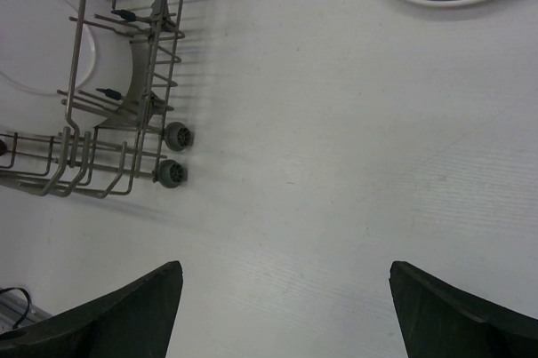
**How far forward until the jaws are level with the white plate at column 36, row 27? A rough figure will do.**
approx. 34 cm

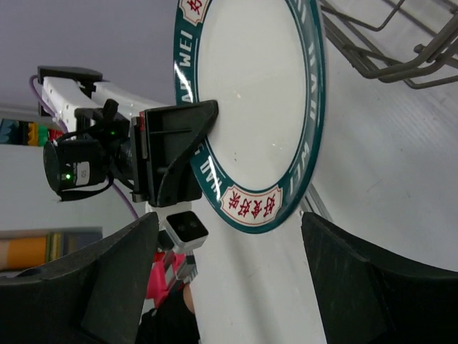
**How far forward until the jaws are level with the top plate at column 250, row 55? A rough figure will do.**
approx. 10 cm

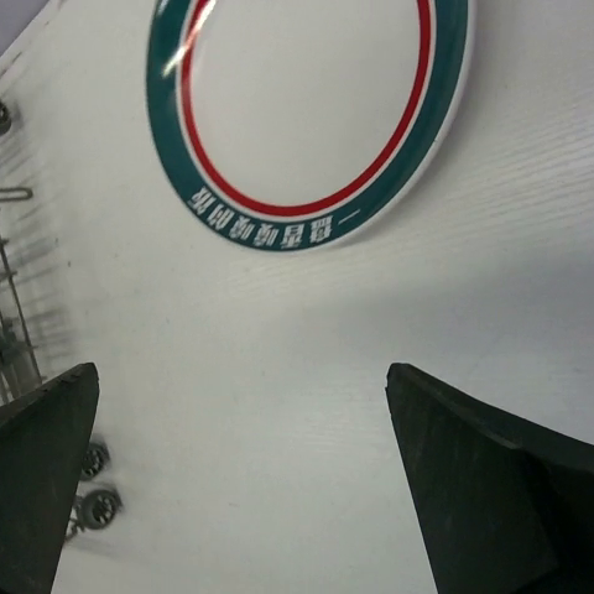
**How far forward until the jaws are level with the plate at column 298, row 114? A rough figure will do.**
approx. 18 cm

